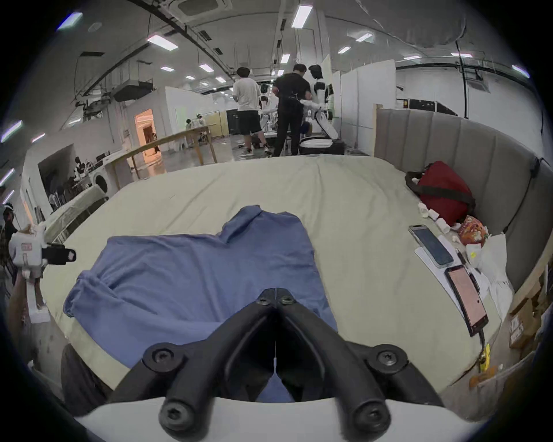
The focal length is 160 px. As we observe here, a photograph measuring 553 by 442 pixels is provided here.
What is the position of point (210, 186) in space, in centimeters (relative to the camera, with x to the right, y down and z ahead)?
(-27.8, -14.7, 64.8)

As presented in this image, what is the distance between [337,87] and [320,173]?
3.788 meters

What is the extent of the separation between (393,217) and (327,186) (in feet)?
0.825

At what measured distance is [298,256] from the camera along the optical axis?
0.956 feet

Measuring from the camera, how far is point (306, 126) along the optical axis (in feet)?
9.046

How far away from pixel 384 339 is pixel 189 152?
6.266 metres

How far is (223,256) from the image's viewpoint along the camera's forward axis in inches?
12.18

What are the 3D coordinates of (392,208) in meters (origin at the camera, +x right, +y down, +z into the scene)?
(0.349, -0.038, 0.413)

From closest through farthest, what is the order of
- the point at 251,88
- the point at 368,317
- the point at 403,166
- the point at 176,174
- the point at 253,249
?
1. the point at 368,317
2. the point at 253,249
3. the point at 403,166
4. the point at 176,174
5. the point at 251,88

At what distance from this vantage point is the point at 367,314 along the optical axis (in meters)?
0.198

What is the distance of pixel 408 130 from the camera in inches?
21.37

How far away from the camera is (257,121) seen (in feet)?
7.712

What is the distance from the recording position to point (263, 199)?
1.658 ft

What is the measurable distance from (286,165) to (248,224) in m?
0.542

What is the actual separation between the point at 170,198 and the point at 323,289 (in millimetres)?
666

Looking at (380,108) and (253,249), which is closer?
(253,249)

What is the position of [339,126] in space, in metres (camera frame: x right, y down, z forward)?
(1.488, -2.242, 3.259)

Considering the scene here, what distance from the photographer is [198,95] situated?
5.434 meters

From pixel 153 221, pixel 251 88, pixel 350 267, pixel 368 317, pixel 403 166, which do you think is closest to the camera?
pixel 368 317

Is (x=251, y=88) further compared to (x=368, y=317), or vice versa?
(x=251, y=88)

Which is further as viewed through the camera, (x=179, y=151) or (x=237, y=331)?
(x=179, y=151)

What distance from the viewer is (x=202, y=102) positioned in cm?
559.1

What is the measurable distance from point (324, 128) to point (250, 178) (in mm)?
2061
